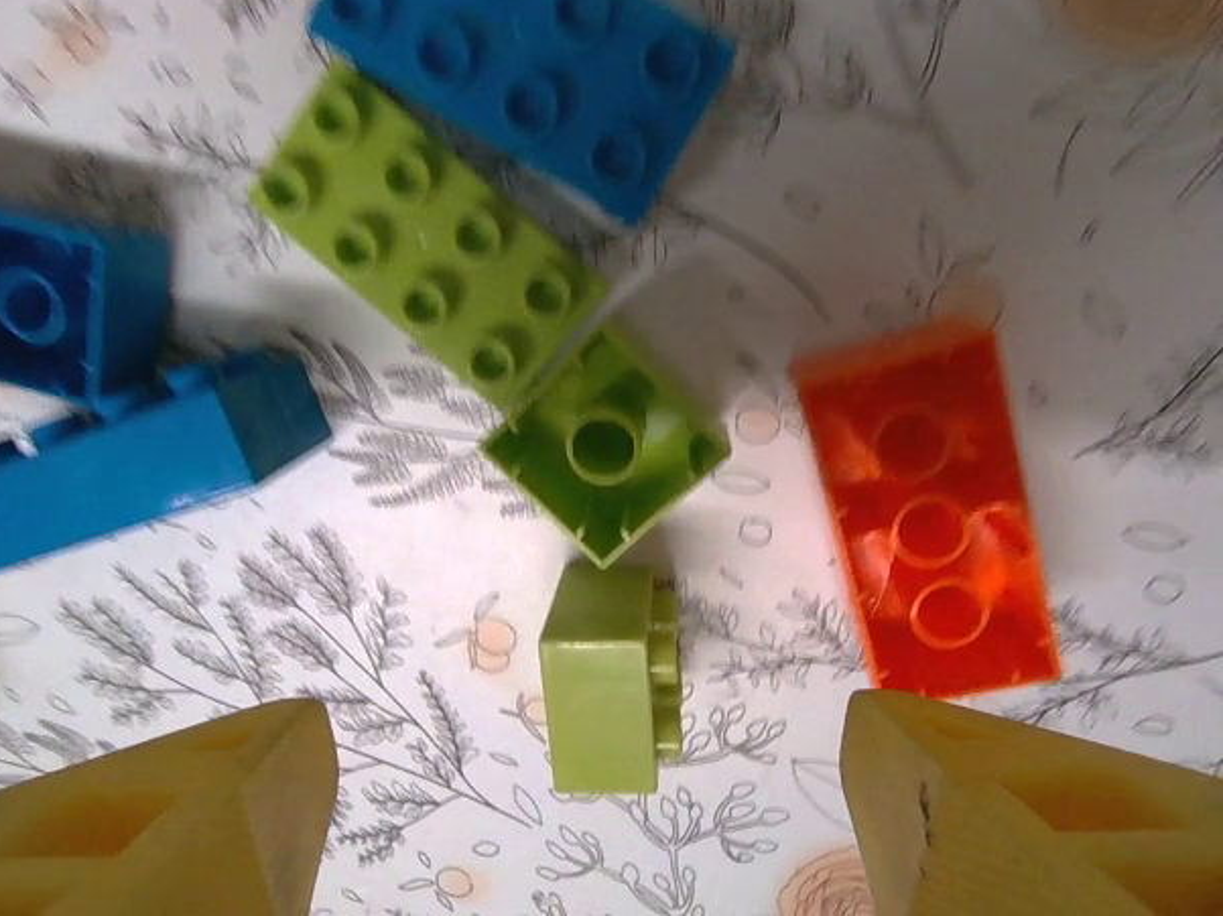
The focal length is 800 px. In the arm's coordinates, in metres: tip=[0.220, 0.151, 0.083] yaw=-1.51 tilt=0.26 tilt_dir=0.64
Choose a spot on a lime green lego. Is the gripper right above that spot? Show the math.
Lime green lego: at (362, 185)
Going straight down, the gripper lands at: (624, 567)
Error right in the picture ~ -0.048 m
Error up in the picture ~ 0.067 m
Picture right, in the arm's axes = (cos(yaw), sin(yaw)) = (cos(-1.51), sin(-1.51)) = (0.061, -0.998)
Picture up, in the arm's axes = (-sin(yaw), cos(yaw)) = (0.998, 0.061)
Move = error right * picture right + error up * picture up = -0.048 * (0.061, -0.998) + 0.067 * (0.998, 0.061) = (0.064, 0.052) m
New position = tip + move = (0.220, 0.151) + (0.064, 0.052) = (0.284, 0.203) m
Length of the move = sqrt(0.064**2 + 0.052**2) = 0.082 m
Lined up (within 0.02 m)? 0.082 >= 0.02, so no
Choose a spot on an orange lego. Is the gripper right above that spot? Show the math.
Orange lego: at (905, 409)
Going straight down, the gripper lands at: (624, 567)
Error right in the picture ~ 0.046 m
Error up in the picture ~ 0.028 m
Picture right, in the arm's axes = (cos(yaw), sin(yaw)) = (cos(-1.51), sin(-1.51)) = (0.061, -0.998)
Picture up, in the arm's axes = (-sin(yaw), cos(yaw)) = (0.998, 0.061)
Move = error right * picture right + error up * picture up = 0.046 * (0.061, -0.998) + 0.028 * (0.998, 0.061) = (0.031, -0.044) m
New position = tip + move = (0.220, 0.151) + (0.031, -0.044) = (0.251, 0.107) m
Length of the move = sqrt(0.031**2 + (-0.044)**2) = 0.054 m
Lined up (within 0.02 m)? 0.054 >= 0.02, so no
